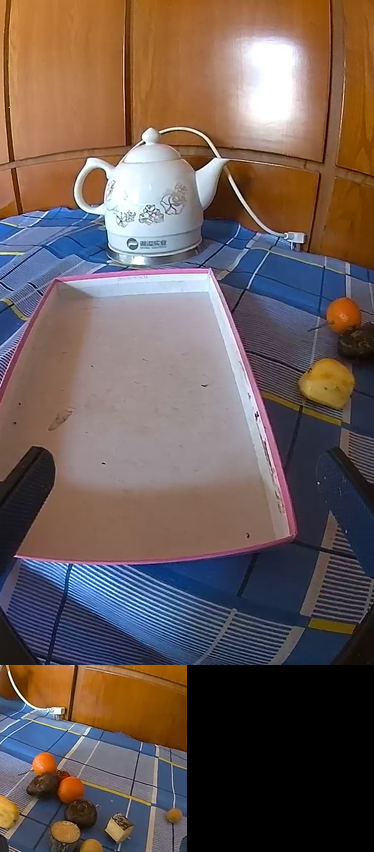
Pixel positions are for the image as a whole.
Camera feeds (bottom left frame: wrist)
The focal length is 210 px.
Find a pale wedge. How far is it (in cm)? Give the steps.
Pixel: (119, 827)
Endpoints: (109, 819), (128, 837)
Apparent span = sqrt((128 - 109)^2 + (837 - 819)^2) = 26 px
True span ≈ 3.3 cm
Depth = focal length * true span / apparent span = 210 * 3.3 / 26 = 26.7 cm
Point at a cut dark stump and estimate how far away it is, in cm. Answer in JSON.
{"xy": [64, 838], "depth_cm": 22.0}
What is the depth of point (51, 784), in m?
0.28
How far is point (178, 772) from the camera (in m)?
0.42
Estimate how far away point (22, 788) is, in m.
0.30
